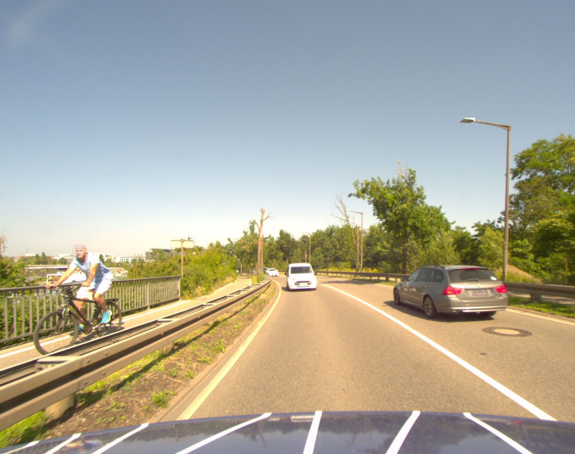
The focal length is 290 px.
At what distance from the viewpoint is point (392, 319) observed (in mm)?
7785

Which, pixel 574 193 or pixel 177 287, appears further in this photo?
pixel 574 193

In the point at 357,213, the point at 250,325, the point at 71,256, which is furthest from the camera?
the point at 357,213

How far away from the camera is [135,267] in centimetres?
1234

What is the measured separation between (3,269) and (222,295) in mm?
8026

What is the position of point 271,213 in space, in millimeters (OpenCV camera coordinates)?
(-935, -848, 19671)

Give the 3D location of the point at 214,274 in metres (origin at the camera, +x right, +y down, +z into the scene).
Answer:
(-4.68, 3.19, 19.37)

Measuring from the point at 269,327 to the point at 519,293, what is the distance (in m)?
5.96

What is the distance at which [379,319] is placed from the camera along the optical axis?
7896 millimetres

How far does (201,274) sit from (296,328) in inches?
359

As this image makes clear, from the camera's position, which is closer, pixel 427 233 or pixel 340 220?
pixel 427 233

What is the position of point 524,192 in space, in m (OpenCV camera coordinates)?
(20.85, -3.11, 23.84)

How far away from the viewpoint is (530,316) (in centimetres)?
483

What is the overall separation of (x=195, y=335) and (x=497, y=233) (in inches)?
1118

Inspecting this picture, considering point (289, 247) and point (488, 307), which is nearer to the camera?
point (488, 307)

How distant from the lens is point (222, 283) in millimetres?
22710

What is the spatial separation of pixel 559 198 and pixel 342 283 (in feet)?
66.5

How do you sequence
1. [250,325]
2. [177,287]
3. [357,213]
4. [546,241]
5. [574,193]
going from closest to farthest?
[250,325], [177,287], [546,241], [574,193], [357,213]

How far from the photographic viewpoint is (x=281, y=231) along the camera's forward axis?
68.2 m

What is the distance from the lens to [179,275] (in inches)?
530

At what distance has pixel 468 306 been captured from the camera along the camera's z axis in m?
5.32

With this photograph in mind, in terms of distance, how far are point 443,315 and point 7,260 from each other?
13.7 meters

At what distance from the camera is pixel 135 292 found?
9.89m
